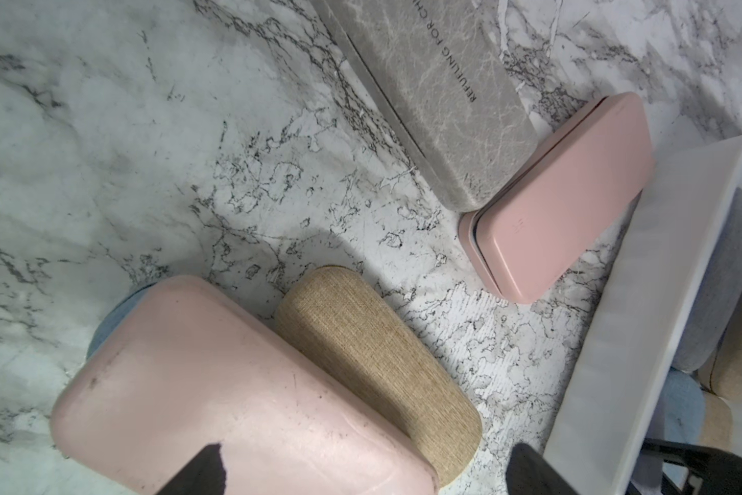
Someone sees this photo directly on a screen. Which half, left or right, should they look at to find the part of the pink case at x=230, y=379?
Left

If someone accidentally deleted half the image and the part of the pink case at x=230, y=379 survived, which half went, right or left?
Right

